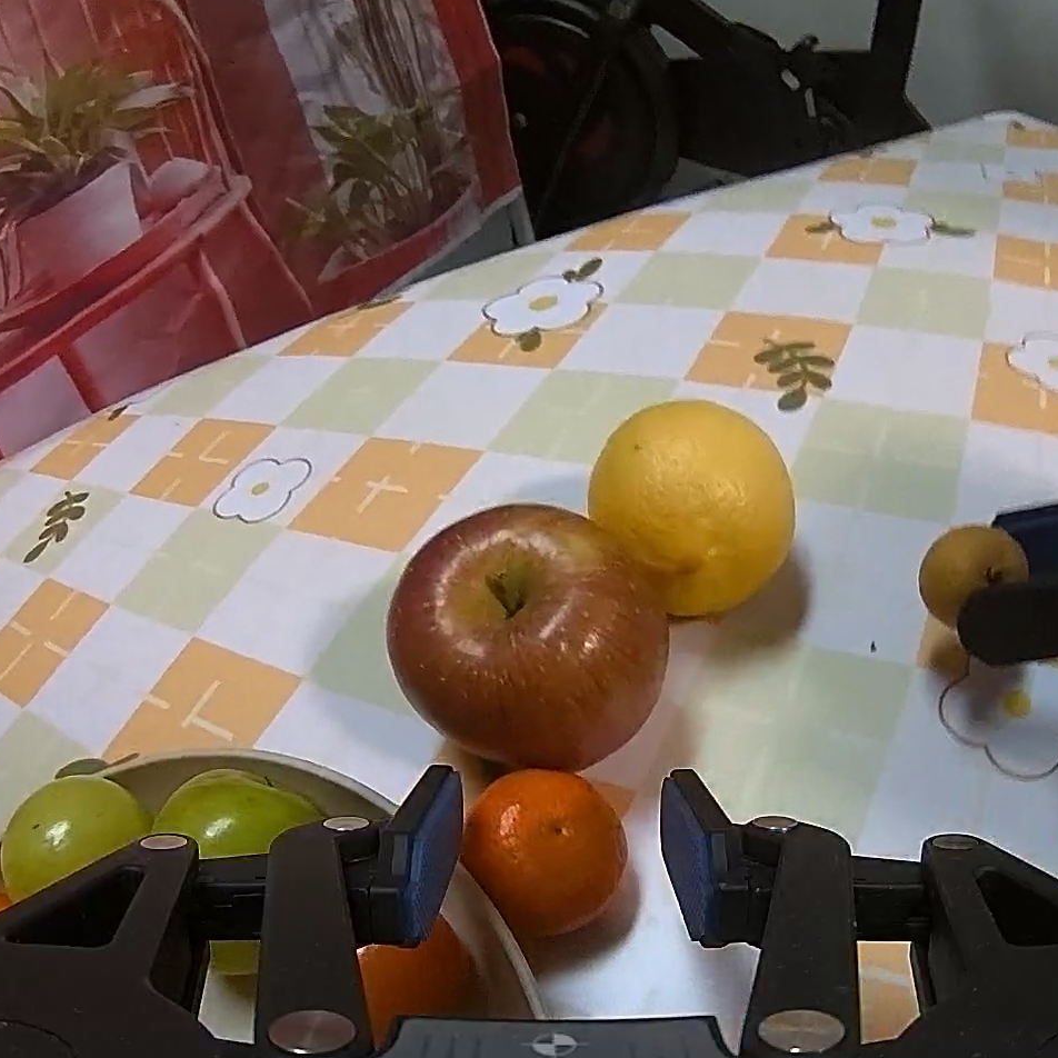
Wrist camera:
Counting items across the picture from one side, which side, left or right, should you count from for the red apple at (526, 635) to be counted before the smaller yellow fruit at (964, 559)?
left
Which of the exercise bike at (606, 113) or the smaller yellow fruit at (964, 559) survives longer if the picture is cropped upward from its bottom?
the exercise bike
Using a depth slice that isolates whichever of the smaller yellow fruit at (964, 559) and the exercise bike at (606, 113) is nearer, would the slice contain the exercise bike at (606, 113)?
no
If a person looks straight into the lens, is the exercise bike at (606, 113) on their left side relative to the smaller yellow fruit at (964, 559)?
no
Using a heat-style depth colormap where near is light and far is dark, would the exercise bike at (606, 113) or the smaller yellow fruit at (964, 559) be the darker patch? Answer the exercise bike at (606, 113) or the smaller yellow fruit at (964, 559).
the exercise bike
